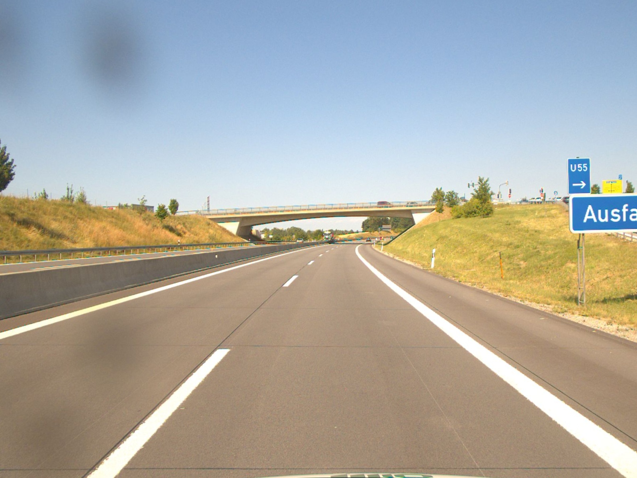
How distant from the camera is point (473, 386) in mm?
6625

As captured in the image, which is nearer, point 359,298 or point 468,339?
point 468,339

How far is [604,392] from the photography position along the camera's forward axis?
20.6 ft

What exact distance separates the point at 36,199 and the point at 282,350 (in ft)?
220

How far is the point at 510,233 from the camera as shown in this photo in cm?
5014

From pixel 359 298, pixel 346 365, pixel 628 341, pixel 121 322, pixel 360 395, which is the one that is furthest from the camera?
pixel 359 298

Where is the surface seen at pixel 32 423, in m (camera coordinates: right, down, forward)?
(-2.34, 1.44, 5.38)

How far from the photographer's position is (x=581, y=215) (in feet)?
54.5

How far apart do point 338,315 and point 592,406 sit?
7.22 m

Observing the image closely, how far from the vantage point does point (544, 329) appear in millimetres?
10843

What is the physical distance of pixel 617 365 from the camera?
7733mm

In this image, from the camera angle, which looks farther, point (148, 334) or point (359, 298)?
point (359, 298)

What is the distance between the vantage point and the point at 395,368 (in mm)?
7608

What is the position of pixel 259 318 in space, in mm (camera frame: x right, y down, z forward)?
(-1094, 1408, 12035)

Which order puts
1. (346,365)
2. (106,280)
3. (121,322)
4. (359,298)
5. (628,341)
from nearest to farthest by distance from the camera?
1. (346,365)
2. (628,341)
3. (121,322)
4. (359,298)
5. (106,280)

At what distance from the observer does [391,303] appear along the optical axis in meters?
15.2

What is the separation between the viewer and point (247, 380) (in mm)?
6933

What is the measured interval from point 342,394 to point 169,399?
165cm

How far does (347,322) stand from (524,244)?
104 ft

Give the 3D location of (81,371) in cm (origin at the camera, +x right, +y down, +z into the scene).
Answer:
(-266, 143, 738)

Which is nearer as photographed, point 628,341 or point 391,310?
point 628,341

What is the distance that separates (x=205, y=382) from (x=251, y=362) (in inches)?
43.6

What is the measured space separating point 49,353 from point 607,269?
848 inches
